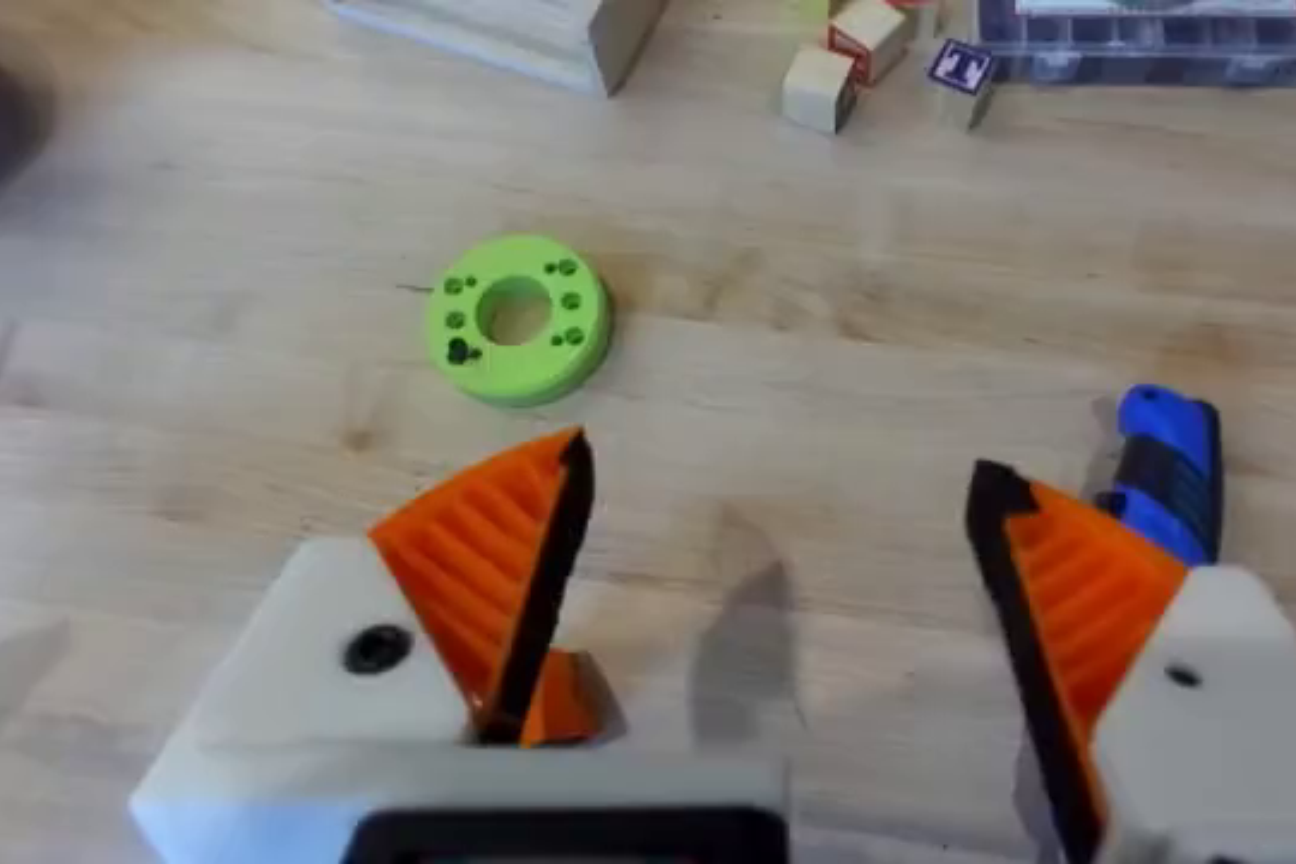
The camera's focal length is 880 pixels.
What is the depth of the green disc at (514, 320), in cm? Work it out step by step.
Real size ≈ 8.9 cm
Edge pixels: (428, 320), (610, 320)
Apparent size = 610 − 428 = 182 px
Depth = focal length × real size ÷ apparent size = 880 × 8.9 ÷ 182 = 43.0 cm
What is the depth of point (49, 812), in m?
0.383
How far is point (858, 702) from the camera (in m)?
0.388
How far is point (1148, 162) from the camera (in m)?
0.470
